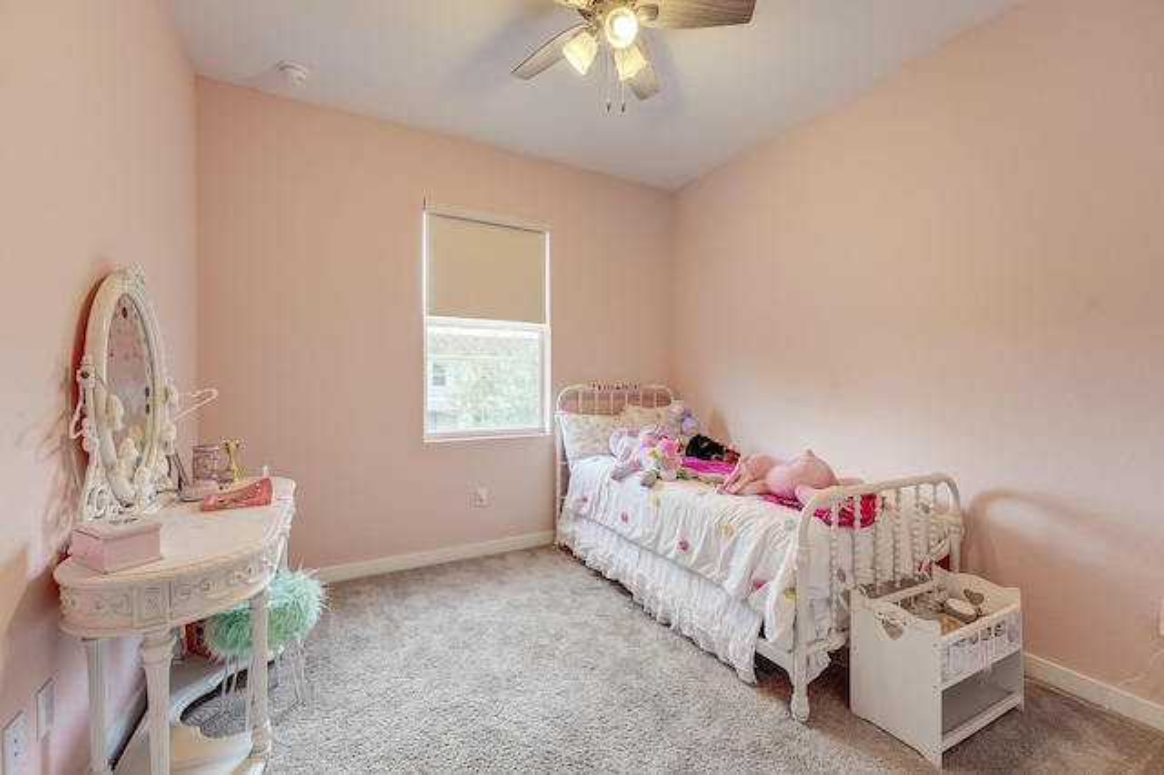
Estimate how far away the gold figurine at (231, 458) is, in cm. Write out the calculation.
Endpoints: (230, 439), (232, 483)
Real size ~ 17.6 cm
Size in pixels = sqrt((232 - 230)**2 + (483 - 439)**2) = 44 px
Focal length ~ 490 px
Depth = focal length * real size / size in pixels = 490 * 17.6 / 44 = 196.0 cm
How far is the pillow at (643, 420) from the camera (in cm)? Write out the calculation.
Endpoints: (620, 416), (671, 418)
Real size ~ 37.4 cm
Size in pixels = sqrt((671 - 620)**2 + (418 - 416)**2) = 51 px
Depth = focal length * real size / size in pixels = 490 * 37.4 / 51 = 359.3 cm
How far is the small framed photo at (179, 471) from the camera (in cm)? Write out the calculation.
Endpoints: (173, 452), (184, 489)
Real size ~ 15.1 cm
Size in pixels = sqrt((184 - 173)**2 + (489 - 452)**2) = 39 px
Depth = focal length * real size / size in pixels = 490 * 15.1 / 39 = 189.7 cm
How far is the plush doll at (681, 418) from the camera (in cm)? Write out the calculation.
Endpoints: (670, 403), (692, 437)
Real size ~ 29.7 cm
Size in pixels = sqrt((692 - 670)**2 + (437 - 403)**2) = 40 px
Depth = focal length * real size / size in pixels = 490 * 29.7 / 40 = 363.8 cm
